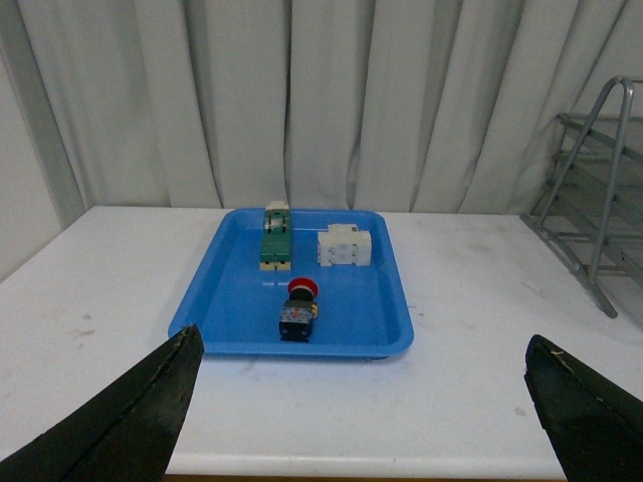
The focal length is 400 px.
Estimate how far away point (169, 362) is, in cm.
8.2
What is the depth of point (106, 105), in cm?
62.9
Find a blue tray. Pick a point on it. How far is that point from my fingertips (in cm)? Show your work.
Where the fingertips would meet: pixel (356, 331), depth ≈ 10.2 cm
Blue tray: pixel (233, 298), depth ≈ 52.9 cm
Ahead = object depth - fingertip depth = 52.9 - 10.2 = 42.7 cm
Right of the fingertips ≈ -12.4 cm
Down from the fingertips ≈ 4.7 cm
Distance = sqrt(ahead^2 + right^2 + down^2) = sqrt(42.7^2 + (-12.4)^2 + 4.7^2) = 44.7 cm
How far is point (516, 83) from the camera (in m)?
0.601
